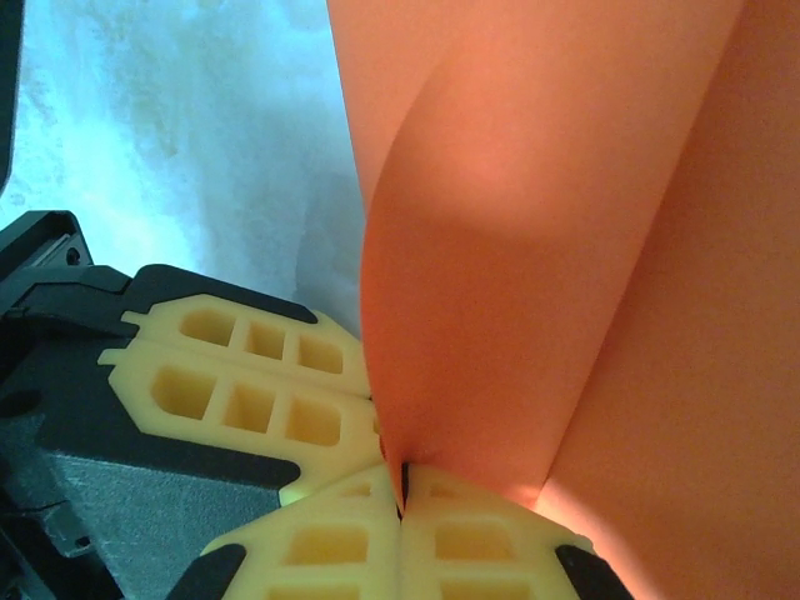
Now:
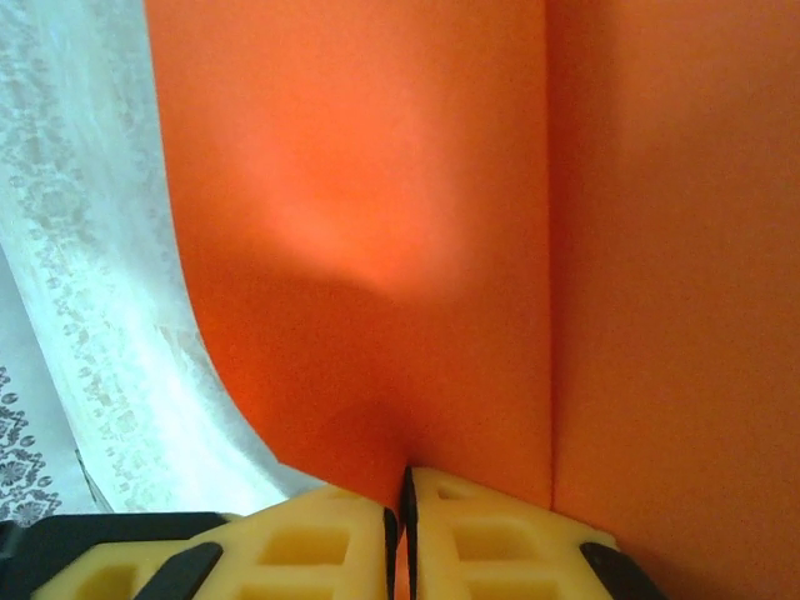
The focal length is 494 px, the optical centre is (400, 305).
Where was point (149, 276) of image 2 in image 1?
hidden
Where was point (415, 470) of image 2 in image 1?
on the gripper
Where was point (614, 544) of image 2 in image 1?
on the gripper
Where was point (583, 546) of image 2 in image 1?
on the gripper
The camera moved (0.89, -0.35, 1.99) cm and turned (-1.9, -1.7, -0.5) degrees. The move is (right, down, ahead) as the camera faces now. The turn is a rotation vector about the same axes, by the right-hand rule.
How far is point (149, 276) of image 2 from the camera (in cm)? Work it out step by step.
Match in image 1: hidden, so can't triangulate
Depth by eye ≈ 17.6 cm
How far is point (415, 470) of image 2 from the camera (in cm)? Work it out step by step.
Match in image 1: it moves with the camera, so can't triangulate
Depth by eye ≈ 8.5 cm
